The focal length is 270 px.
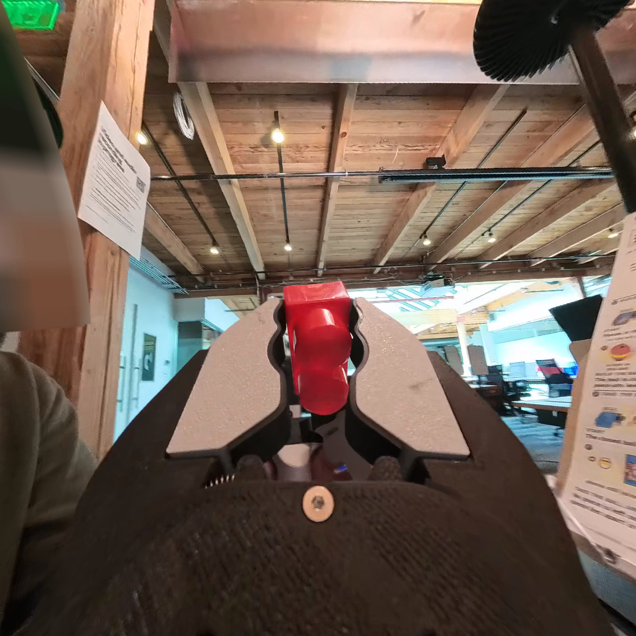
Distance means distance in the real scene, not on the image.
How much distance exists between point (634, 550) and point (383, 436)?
329 millimetres

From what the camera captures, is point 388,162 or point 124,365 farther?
point 124,365

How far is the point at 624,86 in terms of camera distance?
7.779ft

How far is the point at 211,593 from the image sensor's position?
4.0 cm

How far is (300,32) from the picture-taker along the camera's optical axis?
1368mm

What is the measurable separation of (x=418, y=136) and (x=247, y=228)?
7.933ft

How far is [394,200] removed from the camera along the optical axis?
3922 millimetres

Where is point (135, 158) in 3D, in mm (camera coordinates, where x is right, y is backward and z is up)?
(-710, -1041, 621)

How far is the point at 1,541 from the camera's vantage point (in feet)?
0.852

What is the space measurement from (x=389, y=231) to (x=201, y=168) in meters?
3.099

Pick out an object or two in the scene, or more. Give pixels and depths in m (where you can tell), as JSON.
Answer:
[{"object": "red two-stud toy brick", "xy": [318, 344], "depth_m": 0.118}, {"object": "wooden post", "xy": [99, 309]}]

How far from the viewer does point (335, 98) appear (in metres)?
2.444

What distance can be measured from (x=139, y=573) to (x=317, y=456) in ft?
0.602

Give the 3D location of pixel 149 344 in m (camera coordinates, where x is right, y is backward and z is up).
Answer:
(-2.853, -4.511, -0.456)

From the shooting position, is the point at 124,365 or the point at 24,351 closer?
the point at 24,351

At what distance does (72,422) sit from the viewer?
1.170ft

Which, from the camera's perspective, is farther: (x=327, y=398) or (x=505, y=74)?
(x=505, y=74)

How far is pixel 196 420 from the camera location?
0.069 metres
